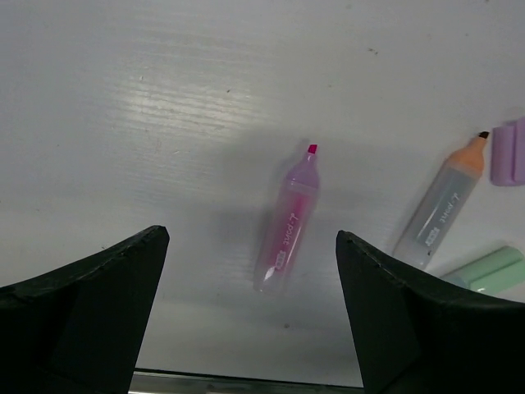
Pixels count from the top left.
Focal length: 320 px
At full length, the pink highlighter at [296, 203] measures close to 0.107 m.
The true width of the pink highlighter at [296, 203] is 0.022 m.
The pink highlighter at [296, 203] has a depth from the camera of 0.213 m.
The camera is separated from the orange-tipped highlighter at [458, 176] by 0.207 m.
